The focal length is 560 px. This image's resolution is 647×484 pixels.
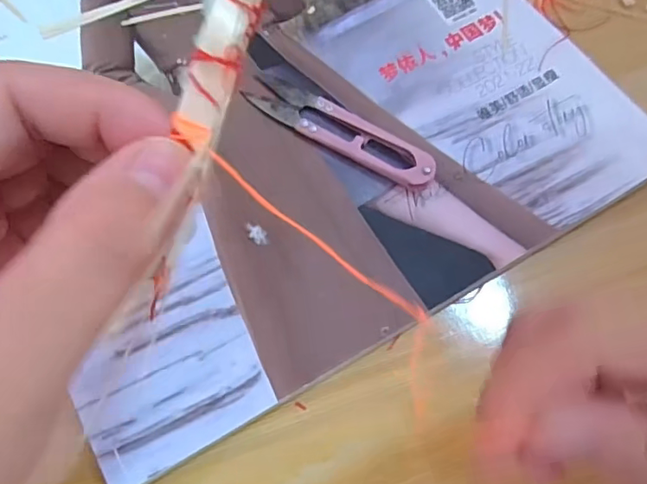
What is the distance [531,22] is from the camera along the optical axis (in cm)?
29.8

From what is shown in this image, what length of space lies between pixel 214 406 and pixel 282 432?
0.03m

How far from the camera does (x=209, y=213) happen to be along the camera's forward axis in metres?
0.25

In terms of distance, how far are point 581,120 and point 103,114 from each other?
0.23 m

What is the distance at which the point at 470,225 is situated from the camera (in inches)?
10.04

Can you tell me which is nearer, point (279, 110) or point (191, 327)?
point (191, 327)

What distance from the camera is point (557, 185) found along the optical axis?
260 millimetres

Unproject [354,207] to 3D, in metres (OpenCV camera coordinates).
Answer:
(0.014, -0.016, 0.258)

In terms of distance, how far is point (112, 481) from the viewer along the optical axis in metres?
0.21

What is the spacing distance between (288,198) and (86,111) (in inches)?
5.61

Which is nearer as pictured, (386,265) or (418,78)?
(386,265)

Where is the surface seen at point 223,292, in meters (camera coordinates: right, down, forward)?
(-0.043, 0.022, 0.242)

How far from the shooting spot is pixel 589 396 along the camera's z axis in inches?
5.00

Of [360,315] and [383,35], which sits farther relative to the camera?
[383,35]

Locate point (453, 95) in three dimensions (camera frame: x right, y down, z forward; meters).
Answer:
(0.066, -0.074, 0.284)

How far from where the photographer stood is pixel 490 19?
301mm

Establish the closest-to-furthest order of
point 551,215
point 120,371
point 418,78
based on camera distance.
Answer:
point 120,371 → point 551,215 → point 418,78

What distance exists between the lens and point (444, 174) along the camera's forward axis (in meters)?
0.27

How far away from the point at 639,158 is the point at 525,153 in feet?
0.17

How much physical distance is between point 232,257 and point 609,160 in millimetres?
179

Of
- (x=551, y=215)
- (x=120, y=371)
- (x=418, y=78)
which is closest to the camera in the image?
(x=120, y=371)

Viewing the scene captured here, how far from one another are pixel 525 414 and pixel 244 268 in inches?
5.64

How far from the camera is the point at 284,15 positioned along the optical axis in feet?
0.99
